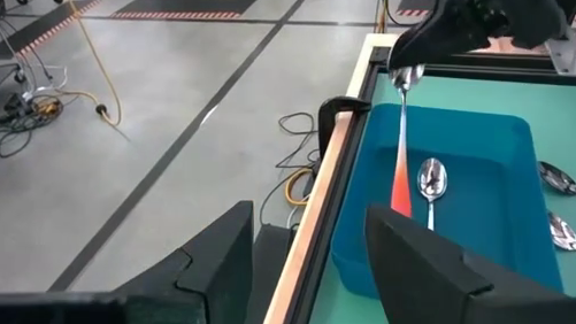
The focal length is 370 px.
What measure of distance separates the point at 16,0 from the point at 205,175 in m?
3.947

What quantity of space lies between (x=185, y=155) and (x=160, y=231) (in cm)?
47.3

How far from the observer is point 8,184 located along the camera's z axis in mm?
1880

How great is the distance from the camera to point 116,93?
2437 mm

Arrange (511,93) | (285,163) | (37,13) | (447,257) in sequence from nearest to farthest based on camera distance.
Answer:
(447,257), (511,93), (285,163), (37,13)

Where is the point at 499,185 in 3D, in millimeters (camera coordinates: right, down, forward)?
(258, 29, 462)

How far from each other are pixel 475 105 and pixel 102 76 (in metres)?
2.695

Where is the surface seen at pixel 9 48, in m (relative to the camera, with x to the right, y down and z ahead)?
(-2.232, -0.908, 2.867)

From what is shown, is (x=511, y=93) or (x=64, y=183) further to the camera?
(x=64, y=183)

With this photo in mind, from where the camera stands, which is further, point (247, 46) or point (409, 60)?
point (247, 46)

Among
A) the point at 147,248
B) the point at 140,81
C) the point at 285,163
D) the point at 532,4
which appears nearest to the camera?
the point at 532,4

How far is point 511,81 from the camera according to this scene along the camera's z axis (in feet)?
2.034

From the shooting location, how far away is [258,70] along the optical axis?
2.462 meters

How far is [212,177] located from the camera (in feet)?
5.743

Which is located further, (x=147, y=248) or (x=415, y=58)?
(x=147, y=248)

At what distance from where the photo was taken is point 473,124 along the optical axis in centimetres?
47.5

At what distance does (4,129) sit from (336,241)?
263.6 centimetres

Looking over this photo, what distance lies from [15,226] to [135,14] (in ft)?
8.365

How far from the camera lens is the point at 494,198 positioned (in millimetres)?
448

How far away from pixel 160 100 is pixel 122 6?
205.0cm

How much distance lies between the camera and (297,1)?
3291mm

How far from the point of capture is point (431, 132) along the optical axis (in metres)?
0.500

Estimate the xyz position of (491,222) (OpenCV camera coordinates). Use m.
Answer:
(0.228, 0.068, 0.425)
